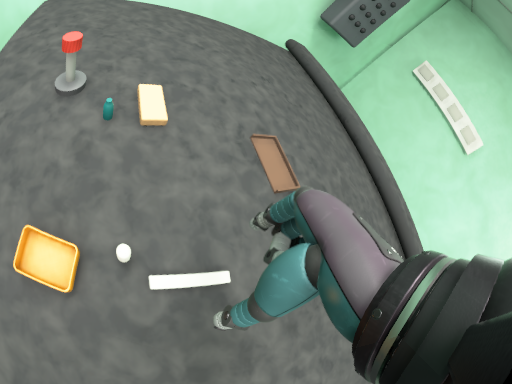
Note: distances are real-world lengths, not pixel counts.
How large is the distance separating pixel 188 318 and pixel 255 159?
0.392 m

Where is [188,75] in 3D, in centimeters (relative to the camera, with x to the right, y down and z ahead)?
(-19.8, -34.2, 53.7)

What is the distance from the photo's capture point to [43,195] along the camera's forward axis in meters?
0.218

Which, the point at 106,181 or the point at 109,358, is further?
the point at 106,181

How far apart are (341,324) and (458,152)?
267.8 cm

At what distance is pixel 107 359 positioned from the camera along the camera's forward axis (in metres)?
0.180

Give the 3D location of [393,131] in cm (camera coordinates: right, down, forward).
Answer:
(166.1, -73.1, 212.2)

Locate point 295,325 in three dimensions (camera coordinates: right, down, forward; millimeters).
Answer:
(83, 281, 382)

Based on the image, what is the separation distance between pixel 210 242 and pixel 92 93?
1.369ft

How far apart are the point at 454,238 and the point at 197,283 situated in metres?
2.749

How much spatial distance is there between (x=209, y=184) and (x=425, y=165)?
8.265 ft

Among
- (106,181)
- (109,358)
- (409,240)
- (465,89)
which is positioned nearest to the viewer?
(109,358)

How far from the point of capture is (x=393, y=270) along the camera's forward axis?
0.068 m

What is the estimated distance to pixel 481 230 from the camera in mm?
1365

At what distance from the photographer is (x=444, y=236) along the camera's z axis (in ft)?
5.711

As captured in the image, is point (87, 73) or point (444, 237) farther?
point (444, 237)

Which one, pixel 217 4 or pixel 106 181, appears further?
pixel 217 4

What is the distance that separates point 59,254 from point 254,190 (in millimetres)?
409

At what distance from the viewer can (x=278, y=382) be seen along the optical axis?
0.296 m

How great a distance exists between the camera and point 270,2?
45.58 inches

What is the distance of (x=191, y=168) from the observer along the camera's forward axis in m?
0.413

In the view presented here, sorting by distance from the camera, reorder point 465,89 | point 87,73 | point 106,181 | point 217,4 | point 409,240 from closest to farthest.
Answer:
1. point 106,181
2. point 87,73
3. point 409,240
4. point 217,4
5. point 465,89

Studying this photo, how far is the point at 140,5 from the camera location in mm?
584
